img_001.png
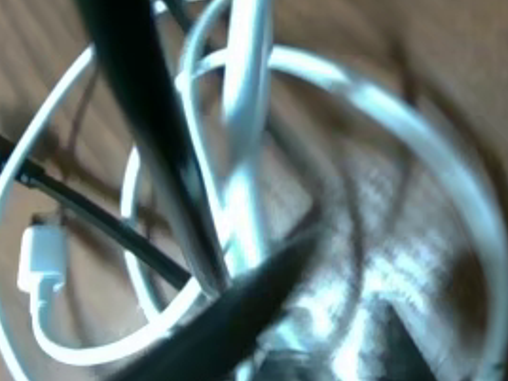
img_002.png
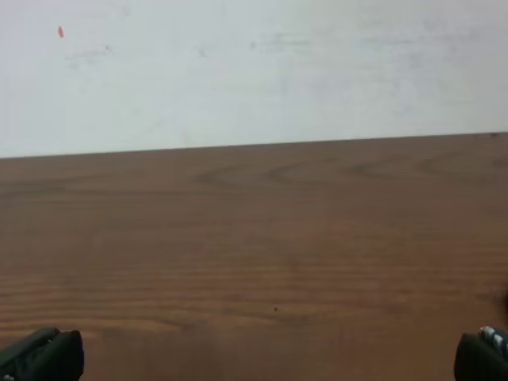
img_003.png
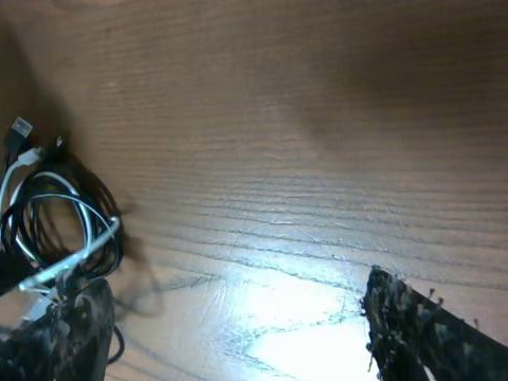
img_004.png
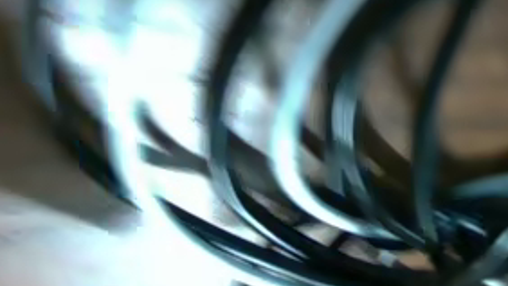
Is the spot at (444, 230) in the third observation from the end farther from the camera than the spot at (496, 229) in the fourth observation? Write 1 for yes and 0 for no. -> 1
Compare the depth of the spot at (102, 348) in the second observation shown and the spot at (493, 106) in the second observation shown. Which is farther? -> the spot at (493, 106) in the second observation shown
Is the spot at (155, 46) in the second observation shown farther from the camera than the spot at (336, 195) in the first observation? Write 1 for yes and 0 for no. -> 1
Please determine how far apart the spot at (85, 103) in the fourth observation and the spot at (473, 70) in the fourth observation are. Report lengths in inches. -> 2.5 inches
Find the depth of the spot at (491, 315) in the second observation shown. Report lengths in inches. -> 12.3 inches
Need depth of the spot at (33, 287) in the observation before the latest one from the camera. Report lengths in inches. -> 10.1 inches
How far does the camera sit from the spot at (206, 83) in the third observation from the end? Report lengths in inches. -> 22.4 inches
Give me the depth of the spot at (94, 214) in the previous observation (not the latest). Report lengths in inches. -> 9.0 inches
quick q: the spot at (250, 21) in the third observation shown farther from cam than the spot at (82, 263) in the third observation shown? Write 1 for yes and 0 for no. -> 0
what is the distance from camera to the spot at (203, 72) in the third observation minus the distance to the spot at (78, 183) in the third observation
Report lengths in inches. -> -1.4 inches
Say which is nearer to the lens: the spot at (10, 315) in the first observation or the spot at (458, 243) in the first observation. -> the spot at (458, 243) in the first observation
